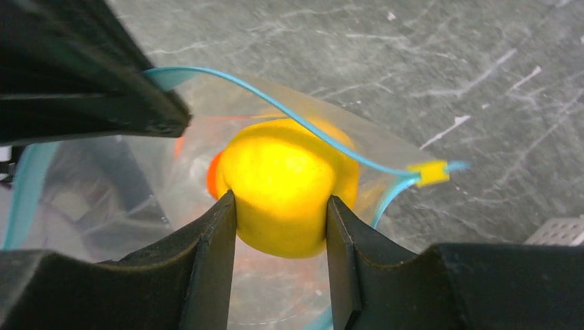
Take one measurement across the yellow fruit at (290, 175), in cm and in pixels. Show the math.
Actual size ≈ 6.2 cm
Edge pixels: (246, 243), (316, 136)
Size in the image = √((316 - 246)² + (243 - 136)²) = 128 px
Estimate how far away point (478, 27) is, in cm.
41.1
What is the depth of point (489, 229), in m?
0.376
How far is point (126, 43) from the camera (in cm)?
11.1
